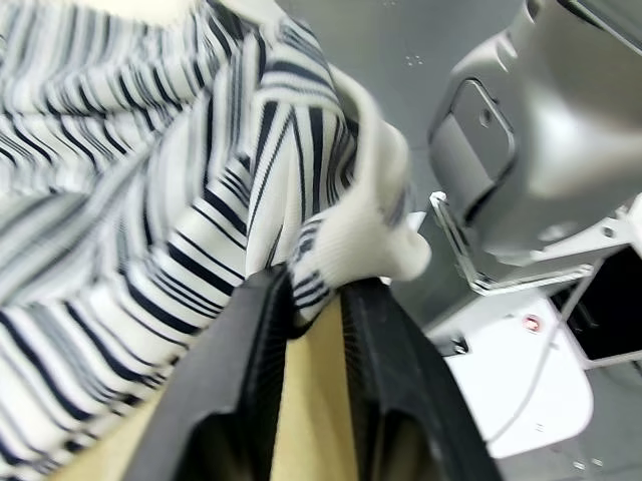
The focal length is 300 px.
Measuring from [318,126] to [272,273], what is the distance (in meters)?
0.045

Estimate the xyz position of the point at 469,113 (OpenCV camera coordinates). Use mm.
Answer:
(86, -84, 179)

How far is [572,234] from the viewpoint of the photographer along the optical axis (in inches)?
7.19

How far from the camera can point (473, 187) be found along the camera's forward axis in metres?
0.186

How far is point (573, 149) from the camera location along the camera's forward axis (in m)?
0.139

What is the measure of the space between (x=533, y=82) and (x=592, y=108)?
2.8cm

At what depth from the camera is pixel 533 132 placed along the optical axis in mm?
143

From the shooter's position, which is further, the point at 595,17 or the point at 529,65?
the point at 529,65

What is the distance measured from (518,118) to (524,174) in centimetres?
2.8

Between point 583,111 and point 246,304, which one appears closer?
point 246,304

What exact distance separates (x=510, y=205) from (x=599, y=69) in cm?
6.6

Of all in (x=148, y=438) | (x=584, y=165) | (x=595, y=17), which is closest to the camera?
(x=148, y=438)

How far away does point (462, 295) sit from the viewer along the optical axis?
318 mm

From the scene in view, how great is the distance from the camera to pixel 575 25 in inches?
4.64

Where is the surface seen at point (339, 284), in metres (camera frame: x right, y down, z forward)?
(0.004, 0.007, 0.074)

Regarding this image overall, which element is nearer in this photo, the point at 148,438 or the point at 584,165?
the point at 148,438

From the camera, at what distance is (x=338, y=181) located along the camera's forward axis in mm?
92

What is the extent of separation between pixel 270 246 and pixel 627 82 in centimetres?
15.3

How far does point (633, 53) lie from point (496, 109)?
0.190 ft

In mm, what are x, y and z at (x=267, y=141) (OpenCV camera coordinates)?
(-17, -35, 91)

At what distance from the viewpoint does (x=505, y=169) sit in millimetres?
160

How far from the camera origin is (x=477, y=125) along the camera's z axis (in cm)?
17.3

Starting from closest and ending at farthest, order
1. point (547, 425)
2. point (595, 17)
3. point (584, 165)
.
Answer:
point (595, 17) → point (584, 165) → point (547, 425)
